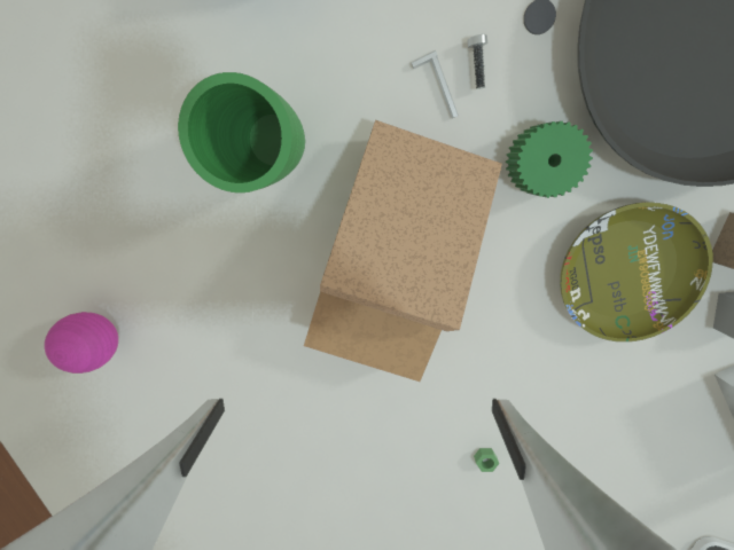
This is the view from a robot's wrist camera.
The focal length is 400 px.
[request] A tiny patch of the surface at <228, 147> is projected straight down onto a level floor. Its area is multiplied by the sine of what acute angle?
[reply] About 7°.
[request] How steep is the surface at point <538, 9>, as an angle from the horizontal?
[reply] About 0°.
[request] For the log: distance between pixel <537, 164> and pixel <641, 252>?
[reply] About 4.1 inches.
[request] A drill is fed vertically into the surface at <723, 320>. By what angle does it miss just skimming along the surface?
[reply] About 0°.
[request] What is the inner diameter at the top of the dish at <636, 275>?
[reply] About 3.5 inches.
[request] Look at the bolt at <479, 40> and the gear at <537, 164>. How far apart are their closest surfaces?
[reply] About 1.4 inches.
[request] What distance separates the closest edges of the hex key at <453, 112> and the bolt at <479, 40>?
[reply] About 0.6 inches.
